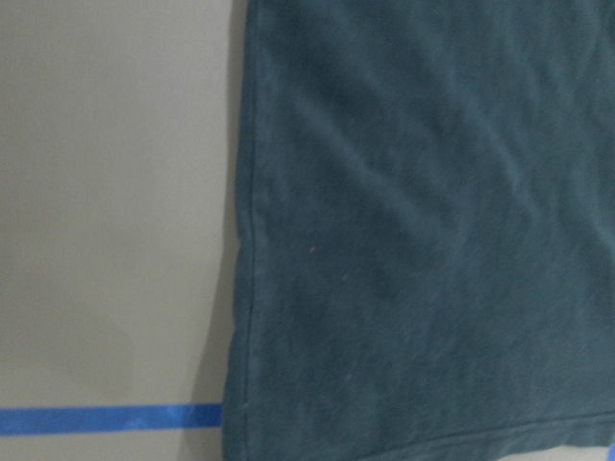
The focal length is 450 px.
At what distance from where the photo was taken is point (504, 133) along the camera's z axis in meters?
0.21

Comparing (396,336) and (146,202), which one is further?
(396,336)

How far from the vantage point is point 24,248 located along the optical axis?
0.484ft

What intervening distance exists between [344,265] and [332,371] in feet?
0.15

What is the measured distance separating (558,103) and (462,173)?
0.07 m

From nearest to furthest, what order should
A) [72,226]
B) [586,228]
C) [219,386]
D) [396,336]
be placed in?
[72,226]
[219,386]
[396,336]
[586,228]

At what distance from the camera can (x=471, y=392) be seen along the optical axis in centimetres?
22.4

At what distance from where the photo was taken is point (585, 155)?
23.2cm

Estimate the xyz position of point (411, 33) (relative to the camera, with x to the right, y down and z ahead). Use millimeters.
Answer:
(45, -87, 194)

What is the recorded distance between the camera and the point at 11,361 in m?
0.15

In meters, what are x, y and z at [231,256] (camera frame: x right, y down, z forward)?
(-0.030, 0.009, 0.175)

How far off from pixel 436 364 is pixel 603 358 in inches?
4.64

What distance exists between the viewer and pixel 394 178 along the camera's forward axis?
7.80 inches

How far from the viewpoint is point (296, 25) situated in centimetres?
17.5

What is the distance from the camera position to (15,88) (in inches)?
5.64

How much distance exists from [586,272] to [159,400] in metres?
0.22

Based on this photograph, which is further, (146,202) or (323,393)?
(323,393)

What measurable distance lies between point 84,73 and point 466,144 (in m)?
0.16

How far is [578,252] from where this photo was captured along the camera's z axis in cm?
23.5

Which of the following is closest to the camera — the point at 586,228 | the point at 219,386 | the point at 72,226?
the point at 72,226

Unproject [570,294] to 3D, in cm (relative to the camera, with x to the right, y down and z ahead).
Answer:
(14.0, 3.3, 23.8)

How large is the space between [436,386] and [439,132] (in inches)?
4.76

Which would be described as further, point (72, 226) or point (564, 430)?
point (564, 430)
